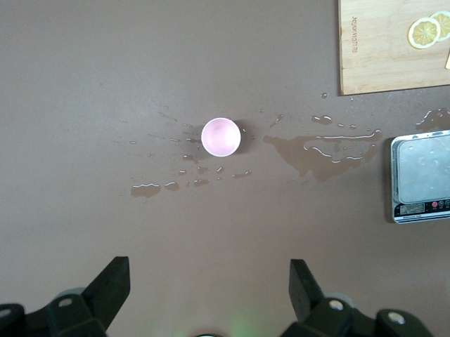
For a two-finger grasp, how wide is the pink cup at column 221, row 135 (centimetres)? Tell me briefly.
Approximately 7.9 cm.
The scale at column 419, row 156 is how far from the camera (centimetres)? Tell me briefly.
Close to 57.9 cm.
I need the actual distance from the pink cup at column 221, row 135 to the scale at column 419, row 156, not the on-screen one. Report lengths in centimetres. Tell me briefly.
42.8 cm
